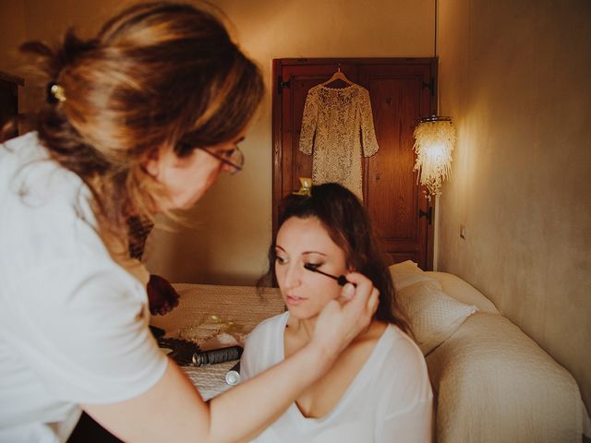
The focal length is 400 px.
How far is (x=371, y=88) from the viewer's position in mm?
3729

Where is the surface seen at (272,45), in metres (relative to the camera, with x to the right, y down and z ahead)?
(-0.21, -1.66, 3.80)

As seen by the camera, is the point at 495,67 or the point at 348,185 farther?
the point at 348,185

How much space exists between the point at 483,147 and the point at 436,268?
1629 millimetres

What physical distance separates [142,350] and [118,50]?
0.43 m

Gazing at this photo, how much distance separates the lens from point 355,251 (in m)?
1.30

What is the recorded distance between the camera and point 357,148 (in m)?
3.72

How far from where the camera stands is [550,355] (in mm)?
1417

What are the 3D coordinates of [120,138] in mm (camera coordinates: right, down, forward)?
(-250, -118, 575)

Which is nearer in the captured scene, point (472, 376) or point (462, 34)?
point (472, 376)

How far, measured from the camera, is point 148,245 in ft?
3.90

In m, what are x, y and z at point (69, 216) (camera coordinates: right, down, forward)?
(-0.31, -0.01, 0.55)

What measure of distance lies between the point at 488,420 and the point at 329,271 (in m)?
0.70

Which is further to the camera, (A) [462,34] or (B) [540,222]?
(A) [462,34]

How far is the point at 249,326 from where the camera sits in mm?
2236

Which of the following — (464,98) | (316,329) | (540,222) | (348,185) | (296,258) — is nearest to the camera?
(316,329)

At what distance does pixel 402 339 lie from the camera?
1.16 m

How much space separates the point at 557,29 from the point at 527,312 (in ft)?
3.46

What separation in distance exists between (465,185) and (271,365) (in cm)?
184

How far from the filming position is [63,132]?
23.8 inches

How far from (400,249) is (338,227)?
2.66 metres

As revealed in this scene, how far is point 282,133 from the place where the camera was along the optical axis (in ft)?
12.6

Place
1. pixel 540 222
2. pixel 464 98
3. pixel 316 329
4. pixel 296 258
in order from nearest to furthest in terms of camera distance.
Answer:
1. pixel 316 329
2. pixel 296 258
3. pixel 540 222
4. pixel 464 98
